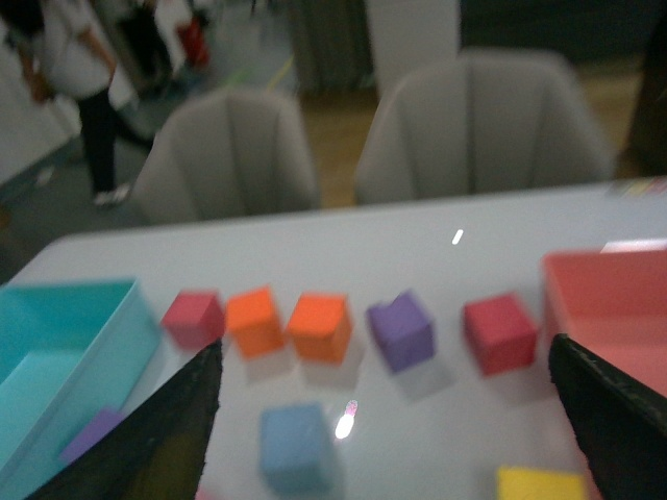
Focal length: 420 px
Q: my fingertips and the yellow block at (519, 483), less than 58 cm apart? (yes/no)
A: yes
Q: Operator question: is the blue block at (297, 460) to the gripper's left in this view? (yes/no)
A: yes
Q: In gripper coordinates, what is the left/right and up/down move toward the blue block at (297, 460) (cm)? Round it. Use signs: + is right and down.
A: (-4, 27)
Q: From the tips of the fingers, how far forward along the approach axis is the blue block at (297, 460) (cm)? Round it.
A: 15
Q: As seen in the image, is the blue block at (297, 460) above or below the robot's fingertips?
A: below
